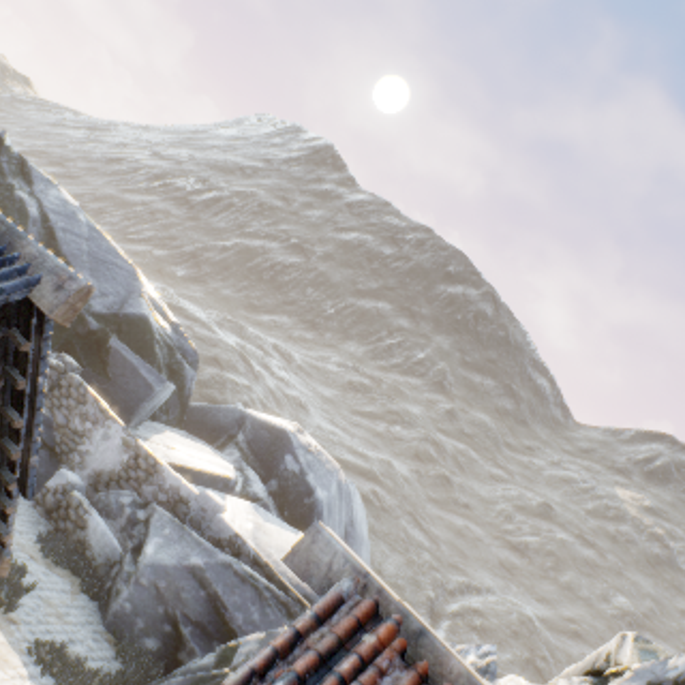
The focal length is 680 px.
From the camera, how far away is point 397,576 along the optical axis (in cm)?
4120

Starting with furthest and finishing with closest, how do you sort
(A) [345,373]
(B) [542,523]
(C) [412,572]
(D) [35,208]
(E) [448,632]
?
(A) [345,373] → (B) [542,523] → (C) [412,572] → (E) [448,632] → (D) [35,208]

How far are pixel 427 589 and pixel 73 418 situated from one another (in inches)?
1163

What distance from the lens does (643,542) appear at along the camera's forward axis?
78168 mm

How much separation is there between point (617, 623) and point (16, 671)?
186 feet

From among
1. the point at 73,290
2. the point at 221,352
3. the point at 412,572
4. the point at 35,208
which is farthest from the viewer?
the point at 221,352

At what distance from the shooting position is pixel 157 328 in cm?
2570

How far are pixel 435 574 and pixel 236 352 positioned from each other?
2118cm

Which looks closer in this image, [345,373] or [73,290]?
[73,290]

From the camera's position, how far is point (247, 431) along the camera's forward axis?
28.4m

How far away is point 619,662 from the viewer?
11.5 metres

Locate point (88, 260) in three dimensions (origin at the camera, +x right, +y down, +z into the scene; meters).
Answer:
(-9.26, -3.00, 24.28)

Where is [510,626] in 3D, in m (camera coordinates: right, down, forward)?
(10.67, 18.23, 45.51)

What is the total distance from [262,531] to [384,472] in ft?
112

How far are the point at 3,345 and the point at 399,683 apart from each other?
4481 millimetres

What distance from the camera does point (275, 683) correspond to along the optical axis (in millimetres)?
4107

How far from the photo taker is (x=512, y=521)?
2593 inches

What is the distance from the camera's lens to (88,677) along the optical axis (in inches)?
494

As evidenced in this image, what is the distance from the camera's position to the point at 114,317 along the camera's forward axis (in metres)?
23.6

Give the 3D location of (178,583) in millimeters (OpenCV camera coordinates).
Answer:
(-3807, 5527, 15729)

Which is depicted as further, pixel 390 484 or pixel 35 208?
pixel 390 484

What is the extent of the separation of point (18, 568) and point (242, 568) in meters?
4.94
